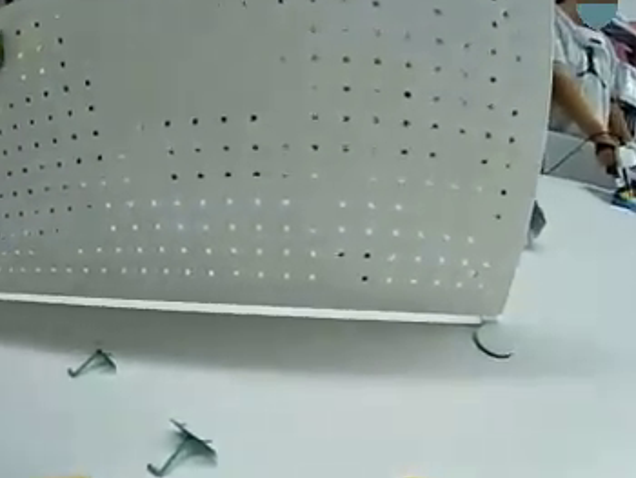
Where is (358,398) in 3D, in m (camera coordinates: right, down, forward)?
(0.038, 0.132, 0.302)

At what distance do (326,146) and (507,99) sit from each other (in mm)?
175

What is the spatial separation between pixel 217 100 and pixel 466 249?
0.269 metres

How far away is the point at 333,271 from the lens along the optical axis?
0.380m

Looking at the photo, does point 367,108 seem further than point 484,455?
Yes

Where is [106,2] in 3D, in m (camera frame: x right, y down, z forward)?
(-0.170, -0.224, 0.259)

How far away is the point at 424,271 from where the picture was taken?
0.379 meters

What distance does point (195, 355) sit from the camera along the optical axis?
338 millimetres

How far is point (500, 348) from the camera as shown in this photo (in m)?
0.368

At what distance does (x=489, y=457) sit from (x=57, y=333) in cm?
45.2

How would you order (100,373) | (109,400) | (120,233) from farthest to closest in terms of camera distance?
(120,233), (100,373), (109,400)

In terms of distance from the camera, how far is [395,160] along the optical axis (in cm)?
33.1

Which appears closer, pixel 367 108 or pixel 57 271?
pixel 367 108

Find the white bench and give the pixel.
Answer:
(582, 458)

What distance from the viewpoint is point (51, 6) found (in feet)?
0.826

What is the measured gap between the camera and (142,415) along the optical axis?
26.6 centimetres

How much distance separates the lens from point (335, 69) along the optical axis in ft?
0.976

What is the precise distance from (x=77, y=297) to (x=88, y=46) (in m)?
0.297
